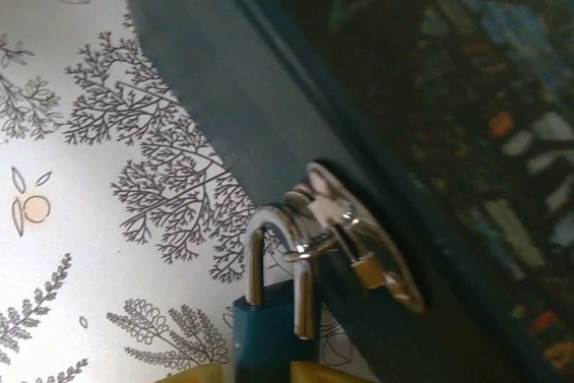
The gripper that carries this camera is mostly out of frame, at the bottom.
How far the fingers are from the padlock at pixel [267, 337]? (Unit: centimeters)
1.3 cm
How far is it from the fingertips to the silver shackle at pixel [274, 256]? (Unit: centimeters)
3.3 cm
